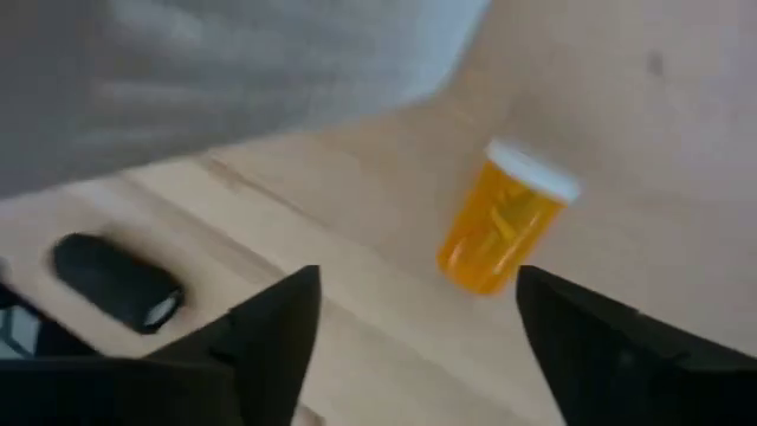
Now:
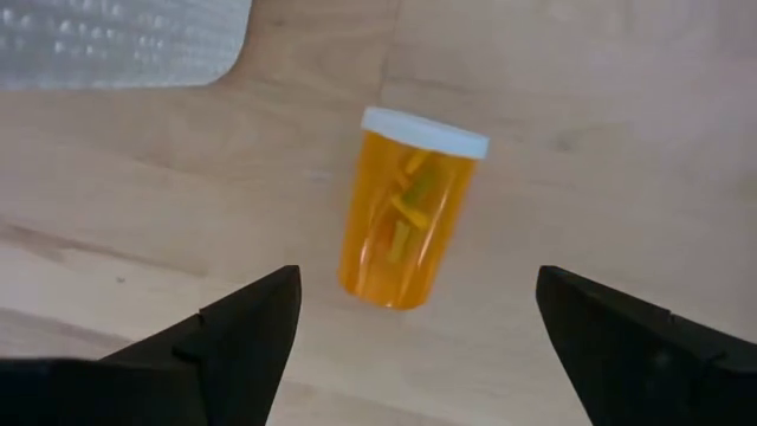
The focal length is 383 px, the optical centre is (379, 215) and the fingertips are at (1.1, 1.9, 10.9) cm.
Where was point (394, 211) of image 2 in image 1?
[490, 221]
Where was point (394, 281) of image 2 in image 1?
[476, 272]
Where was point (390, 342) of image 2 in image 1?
[460, 316]
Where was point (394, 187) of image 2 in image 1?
[497, 204]
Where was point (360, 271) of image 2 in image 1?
[451, 258]
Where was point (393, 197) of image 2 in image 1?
[493, 210]
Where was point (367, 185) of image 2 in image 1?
[479, 197]
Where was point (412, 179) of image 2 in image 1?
[510, 201]
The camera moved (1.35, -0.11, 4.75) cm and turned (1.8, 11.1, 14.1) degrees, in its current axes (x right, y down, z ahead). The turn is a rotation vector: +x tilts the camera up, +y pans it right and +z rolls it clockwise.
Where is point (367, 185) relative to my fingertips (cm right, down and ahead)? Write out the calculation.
In image 1: (479, 197)
Lens distortion: small
Without the rotation = (479, 197) rotated by (-1.8, -11.1, -14.1) degrees = (398, 195)
Shift in x = 398 - 367 = 31 px
Pixels from centre = 398 - 379 = 19 px
Depth = (focal length × move right - pixels from centre × move ahead) / shift = (383 × 1.35 - 19 × 4.75) / 31 = (517.05 - 90.25) / 31 = 426.8 / 31 = 13.8 cm
Right of the camera = (x - centre x) × depth / focal length = (367 - 379) × 13.8 / 383 = -0.4 cm
Down from the camera = (y - centre y) × depth / focal length = (185 - 215) × 13.8 / 383 = -1.1 cm
Offset = (right, down, depth) - fingertips = (-0.4, -1.1, 13.8) - (1.1, 1.9, 10.9) = (-1.5, -3.0, 2.9) cm
Would closing now pinch that exact spot? no
